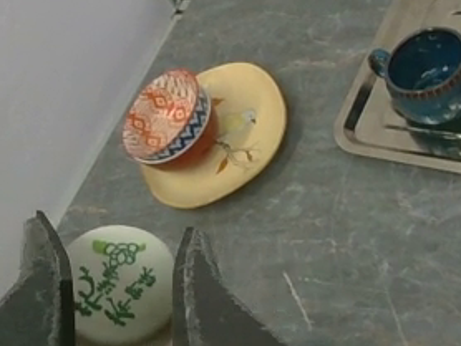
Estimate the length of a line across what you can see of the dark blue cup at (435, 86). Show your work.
True span ≈ 9.2 cm
Endpoints: (410, 35), (452, 120)
Apparent span = sqrt((452 - 410)^2 + (120 - 35)^2) = 95 px
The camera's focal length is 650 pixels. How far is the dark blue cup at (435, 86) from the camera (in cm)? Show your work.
Distance from the camera = focal length * true span / apparent span = 650 * 9.2 / 95 = 62.9 cm
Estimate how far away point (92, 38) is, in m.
0.962
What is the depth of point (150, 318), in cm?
13.4
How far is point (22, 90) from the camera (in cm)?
89.5
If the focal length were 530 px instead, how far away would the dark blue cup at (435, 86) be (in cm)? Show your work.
Distance from the camera = focal length * true span / apparent span = 530 * 9.2 / 95 = 51.3 cm
